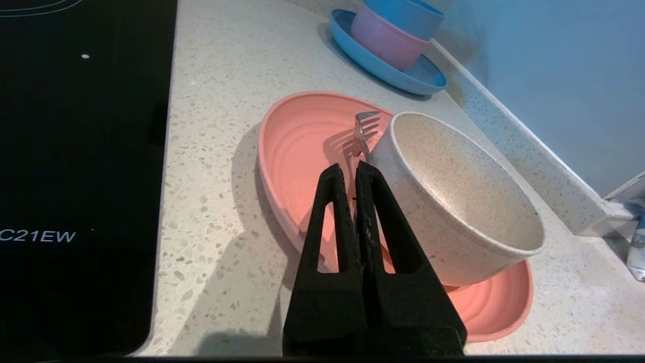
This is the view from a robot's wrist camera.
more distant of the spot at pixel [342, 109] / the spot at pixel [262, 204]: the spot at pixel [342, 109]
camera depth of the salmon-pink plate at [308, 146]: 22.5 cm
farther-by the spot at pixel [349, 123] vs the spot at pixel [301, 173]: 6.2 cm
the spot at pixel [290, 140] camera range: 21.8 cm
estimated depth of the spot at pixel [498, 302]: 19.3 cm
